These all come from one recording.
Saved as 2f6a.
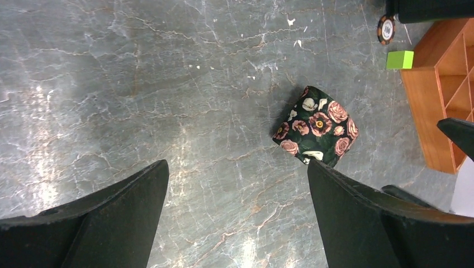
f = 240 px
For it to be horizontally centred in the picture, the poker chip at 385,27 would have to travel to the left.
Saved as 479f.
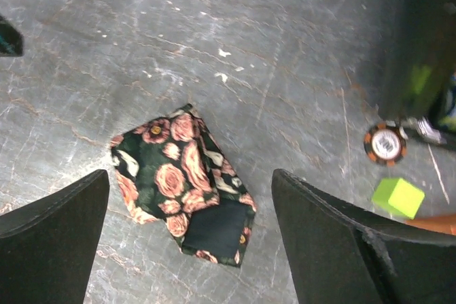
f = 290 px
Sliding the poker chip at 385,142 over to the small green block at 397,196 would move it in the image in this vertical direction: down.
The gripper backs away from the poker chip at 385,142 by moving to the left.
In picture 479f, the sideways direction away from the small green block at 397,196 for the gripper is left.
